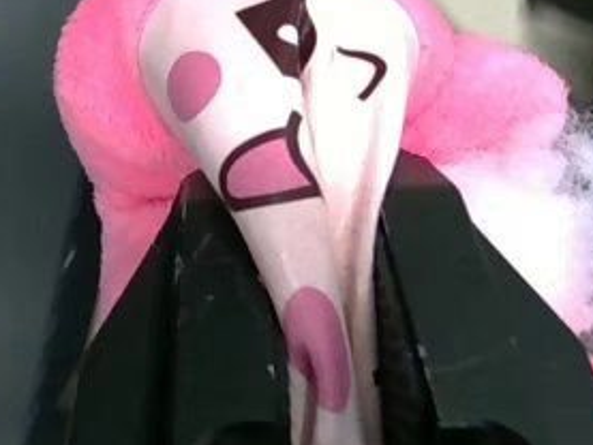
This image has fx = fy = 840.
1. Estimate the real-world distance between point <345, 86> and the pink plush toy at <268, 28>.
About 0.3in.
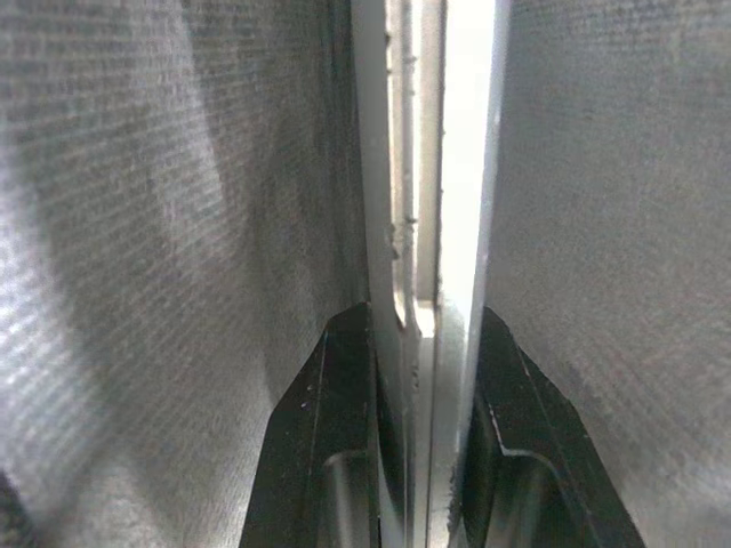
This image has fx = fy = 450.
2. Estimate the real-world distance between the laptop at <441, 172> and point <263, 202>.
About 2.0in.
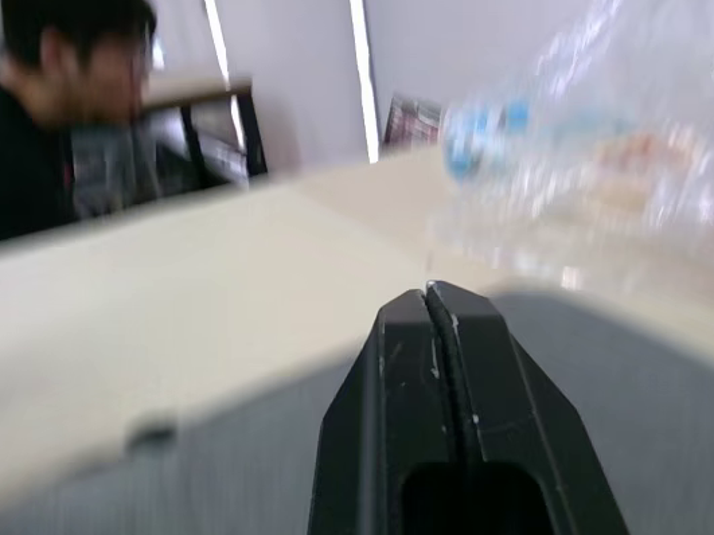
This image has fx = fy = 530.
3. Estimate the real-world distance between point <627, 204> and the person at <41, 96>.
About 36.2in.
